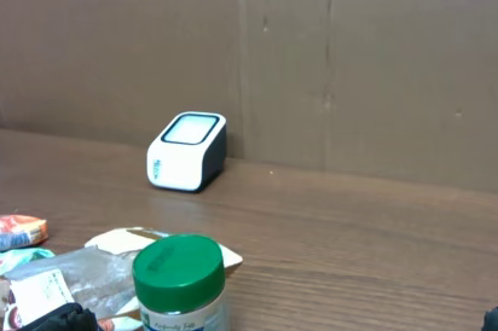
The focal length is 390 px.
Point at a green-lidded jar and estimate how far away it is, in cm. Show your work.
Position in the image: (177, 263)
Edge pixels: (141, 308), (225, 294)
Size in the image = √((225 − 141)² + (308 − 294)²) = 85 px
Actual size ≈ 6.0 cm
Distance = focal length × actual size / size in the image = 390 × 6.0 / 85 = 27.5 cm
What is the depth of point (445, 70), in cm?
54.2
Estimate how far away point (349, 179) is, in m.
0.62
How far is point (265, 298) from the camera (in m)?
0.38
